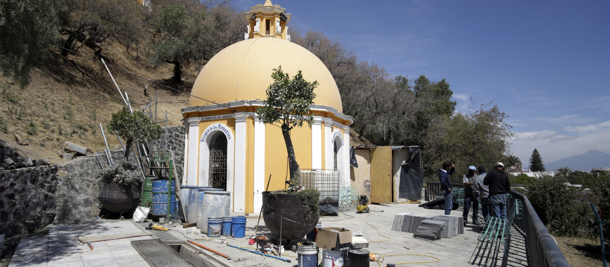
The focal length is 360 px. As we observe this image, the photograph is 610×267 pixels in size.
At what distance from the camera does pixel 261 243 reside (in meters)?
7.06

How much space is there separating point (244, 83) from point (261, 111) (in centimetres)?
512

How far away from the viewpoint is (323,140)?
13.9 meters

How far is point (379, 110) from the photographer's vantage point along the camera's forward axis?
28078 mm

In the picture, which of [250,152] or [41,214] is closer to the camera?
[41,214]

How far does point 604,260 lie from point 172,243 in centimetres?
885

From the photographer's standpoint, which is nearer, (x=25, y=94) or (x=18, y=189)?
(x=18, y=189)

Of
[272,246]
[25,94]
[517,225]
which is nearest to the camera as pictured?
[272,246]

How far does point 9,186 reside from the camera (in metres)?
7.65

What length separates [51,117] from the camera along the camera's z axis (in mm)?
15148

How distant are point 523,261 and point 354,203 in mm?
8929

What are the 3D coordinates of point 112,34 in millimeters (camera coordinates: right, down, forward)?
(-12880, -6601, 23766)

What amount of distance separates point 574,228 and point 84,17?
2600 centimetres

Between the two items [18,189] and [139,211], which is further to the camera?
[139,211]

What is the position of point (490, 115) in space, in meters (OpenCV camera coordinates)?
(12.63, -1.21, 24.14)

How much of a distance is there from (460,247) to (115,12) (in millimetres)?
24945

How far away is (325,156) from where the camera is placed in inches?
547

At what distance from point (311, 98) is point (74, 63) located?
20040 millimetres

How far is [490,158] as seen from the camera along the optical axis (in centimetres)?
2344

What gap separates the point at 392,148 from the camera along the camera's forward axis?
17297 mm

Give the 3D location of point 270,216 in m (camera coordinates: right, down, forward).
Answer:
(-0.70, 1.67, 7.11)

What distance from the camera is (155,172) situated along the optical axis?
13.2 metres

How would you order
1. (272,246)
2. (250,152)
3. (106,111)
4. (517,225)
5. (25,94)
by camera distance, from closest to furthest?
(272,246) → (517,225) → (250,152) → (25,94) → (106,111)
